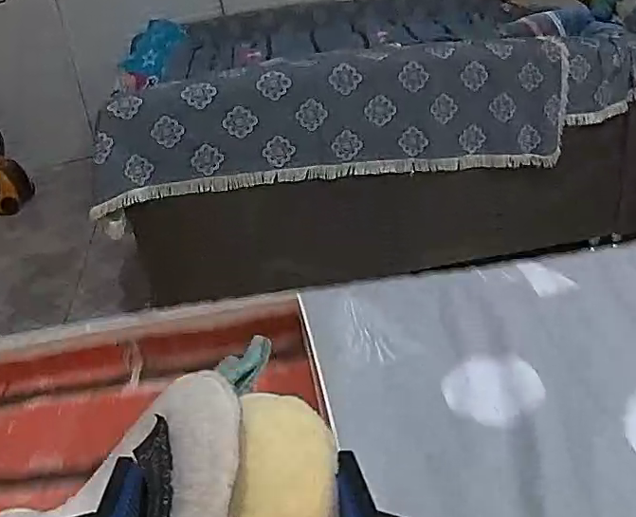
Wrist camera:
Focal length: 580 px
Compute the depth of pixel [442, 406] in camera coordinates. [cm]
Approx. 32.6 cm.
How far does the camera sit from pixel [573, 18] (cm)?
Approx. 230.4 cm.
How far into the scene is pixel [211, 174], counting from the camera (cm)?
Approx. 146.9 cm.
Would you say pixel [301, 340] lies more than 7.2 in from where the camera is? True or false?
True.
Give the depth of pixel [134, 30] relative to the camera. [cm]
Approx. 309.7 cm.
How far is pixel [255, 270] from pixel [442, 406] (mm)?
Approx. 1347 mm.
